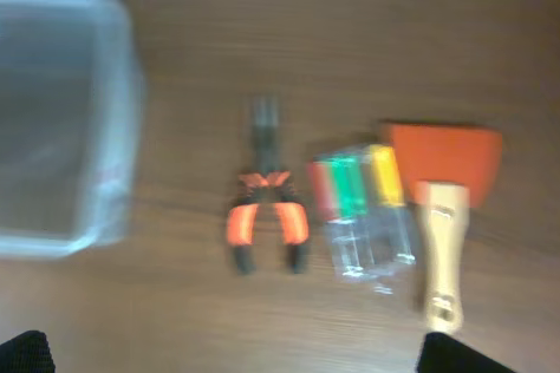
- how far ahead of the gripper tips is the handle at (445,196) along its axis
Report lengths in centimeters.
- 24.3 cm
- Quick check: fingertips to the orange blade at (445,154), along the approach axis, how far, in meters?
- 0.267 m
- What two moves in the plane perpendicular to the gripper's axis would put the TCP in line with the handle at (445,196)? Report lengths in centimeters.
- Right by 18.6 cm and down by 5.8 cm
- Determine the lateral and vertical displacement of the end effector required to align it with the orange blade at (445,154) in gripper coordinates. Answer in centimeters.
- Right by 19.1 cm and down by 2.6 cm
